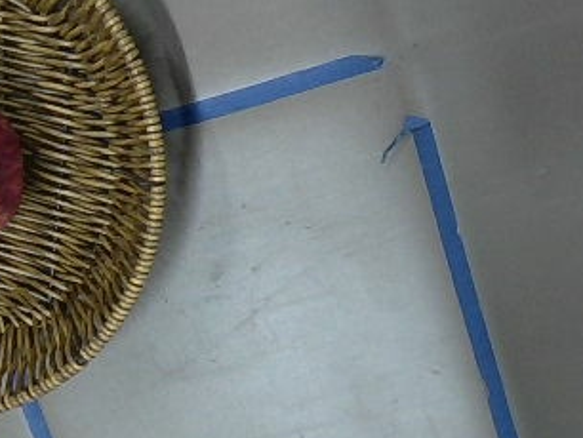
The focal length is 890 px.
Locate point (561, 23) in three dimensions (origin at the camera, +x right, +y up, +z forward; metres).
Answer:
(0.125, 0.092, 0.409)

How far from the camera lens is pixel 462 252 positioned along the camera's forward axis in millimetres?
438

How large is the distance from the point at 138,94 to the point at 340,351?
160 millimetres

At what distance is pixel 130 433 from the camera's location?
48.4 cm

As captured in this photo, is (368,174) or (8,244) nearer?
(368,174)

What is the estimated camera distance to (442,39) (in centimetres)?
41.8

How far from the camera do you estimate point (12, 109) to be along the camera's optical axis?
45.6cm

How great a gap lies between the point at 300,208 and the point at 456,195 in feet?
0.254

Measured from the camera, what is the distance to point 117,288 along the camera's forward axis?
441 millimetres

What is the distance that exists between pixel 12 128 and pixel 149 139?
70 mm

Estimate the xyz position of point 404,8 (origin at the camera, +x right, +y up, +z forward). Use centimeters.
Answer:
(5.3, 9.8, 41.8)

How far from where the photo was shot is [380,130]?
1.416ft

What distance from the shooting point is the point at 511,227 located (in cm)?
43.2

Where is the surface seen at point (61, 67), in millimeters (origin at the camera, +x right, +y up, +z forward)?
(-108, 71, 447)

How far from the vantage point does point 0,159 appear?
0.421 meters

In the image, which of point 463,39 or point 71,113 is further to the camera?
point 71,113

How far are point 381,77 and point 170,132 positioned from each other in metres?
0.106

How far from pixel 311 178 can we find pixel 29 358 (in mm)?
168

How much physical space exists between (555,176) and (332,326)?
0.136 metres

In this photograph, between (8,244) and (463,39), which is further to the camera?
(8,244)

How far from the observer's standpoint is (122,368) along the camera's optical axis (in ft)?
1.564
